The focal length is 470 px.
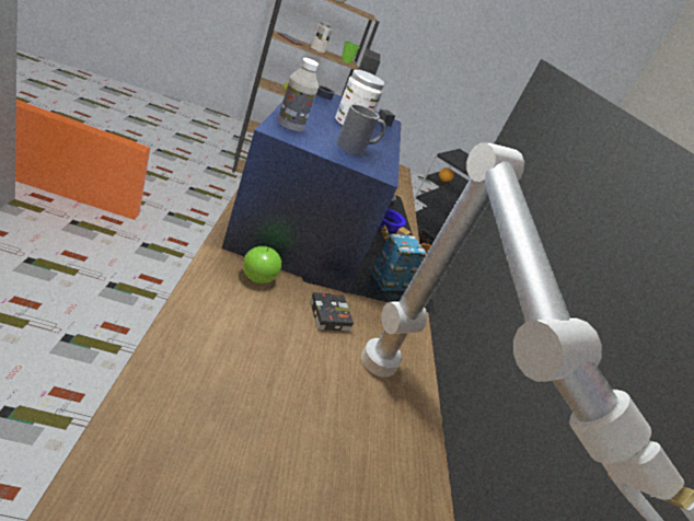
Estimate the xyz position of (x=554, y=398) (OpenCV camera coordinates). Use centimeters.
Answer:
(45.8, 30.5, 101.5)

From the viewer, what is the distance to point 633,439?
1.396ft

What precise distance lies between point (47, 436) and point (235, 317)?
0.810 m

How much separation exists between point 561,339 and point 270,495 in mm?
467

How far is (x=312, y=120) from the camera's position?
1.075 meters

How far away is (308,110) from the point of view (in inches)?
38.26

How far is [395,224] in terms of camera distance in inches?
55.73

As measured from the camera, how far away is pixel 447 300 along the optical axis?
1.811 metres

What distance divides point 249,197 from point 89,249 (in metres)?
1.256

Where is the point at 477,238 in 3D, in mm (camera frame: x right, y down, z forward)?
(488, -84, 1713)

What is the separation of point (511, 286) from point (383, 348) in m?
0.615

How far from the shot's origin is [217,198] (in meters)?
2.564

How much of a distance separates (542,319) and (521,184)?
1140 millimetres

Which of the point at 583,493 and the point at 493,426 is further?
the point at 493,426

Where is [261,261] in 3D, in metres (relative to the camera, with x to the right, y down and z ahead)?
(-0.175, 0.000, 0.979)

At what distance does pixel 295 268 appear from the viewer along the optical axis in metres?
1.078

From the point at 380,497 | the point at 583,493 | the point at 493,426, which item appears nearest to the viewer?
the point at 380,497

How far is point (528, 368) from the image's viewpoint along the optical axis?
45.7 centimetres

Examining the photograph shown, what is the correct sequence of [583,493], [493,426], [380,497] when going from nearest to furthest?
[380,497]
[583,493]
[493,426]

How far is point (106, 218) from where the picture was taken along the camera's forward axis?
212.8 cm

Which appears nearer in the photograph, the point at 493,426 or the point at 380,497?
the point at 380,497

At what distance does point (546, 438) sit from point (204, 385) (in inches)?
28.32
